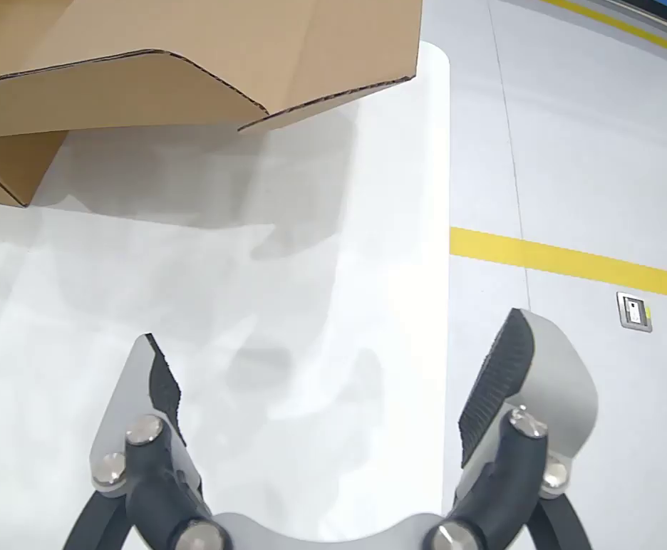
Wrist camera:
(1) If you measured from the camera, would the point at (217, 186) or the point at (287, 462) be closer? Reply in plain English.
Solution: The point at (287, 462) is closer to the camera.
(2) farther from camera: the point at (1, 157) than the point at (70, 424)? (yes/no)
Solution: yes
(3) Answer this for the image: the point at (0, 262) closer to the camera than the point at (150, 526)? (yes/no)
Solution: no
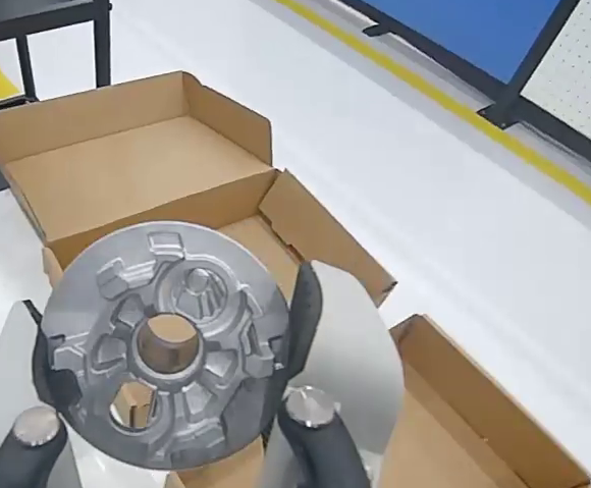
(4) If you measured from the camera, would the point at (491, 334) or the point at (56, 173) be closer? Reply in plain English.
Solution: The point at (56, 173) is closer to the camera.
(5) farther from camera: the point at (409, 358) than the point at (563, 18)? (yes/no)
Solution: no
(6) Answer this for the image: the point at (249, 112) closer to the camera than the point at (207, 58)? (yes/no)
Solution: yes
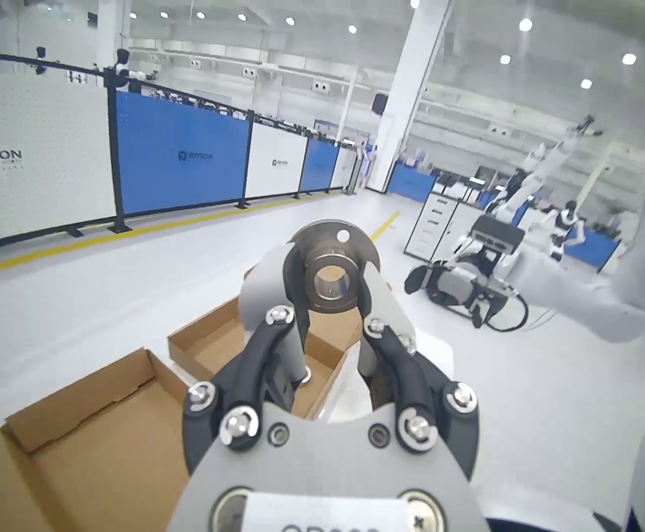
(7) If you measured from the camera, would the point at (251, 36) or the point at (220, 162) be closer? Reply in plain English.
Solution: The point at (220, 162) is closer to the camera.
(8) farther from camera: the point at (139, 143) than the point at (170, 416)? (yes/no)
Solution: yes
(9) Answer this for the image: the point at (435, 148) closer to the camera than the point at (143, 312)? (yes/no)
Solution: no
